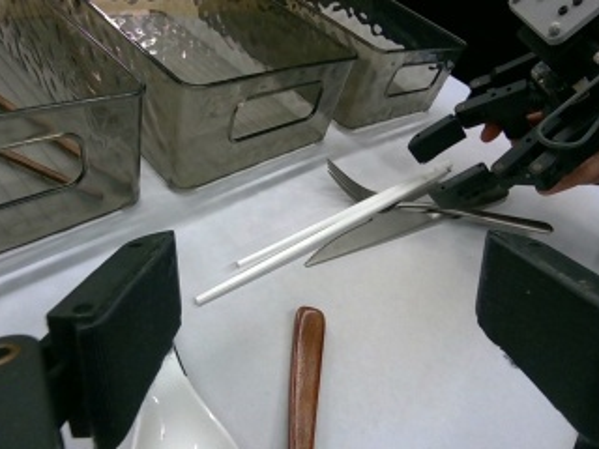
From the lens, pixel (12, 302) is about 182 mm away.
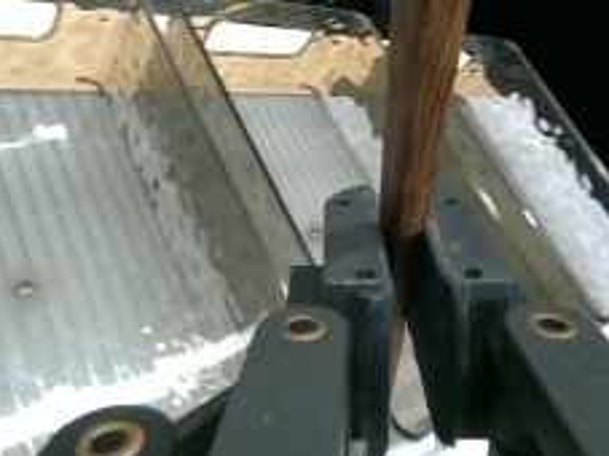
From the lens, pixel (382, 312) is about 80 mm away.
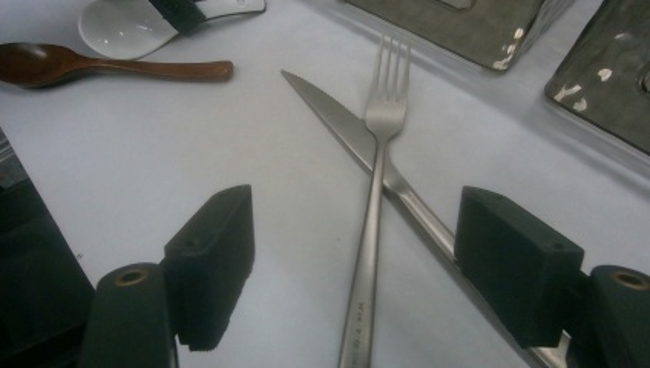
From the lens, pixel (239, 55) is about 246 mm away.
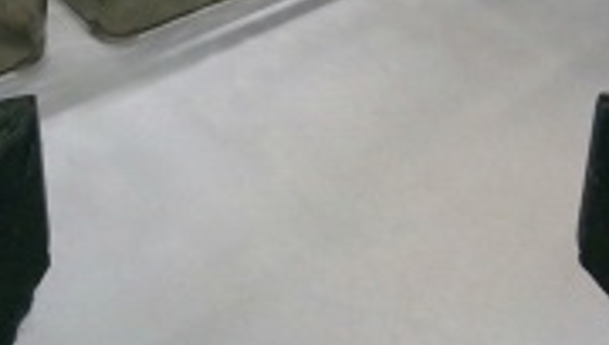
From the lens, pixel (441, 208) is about 257 mm away.
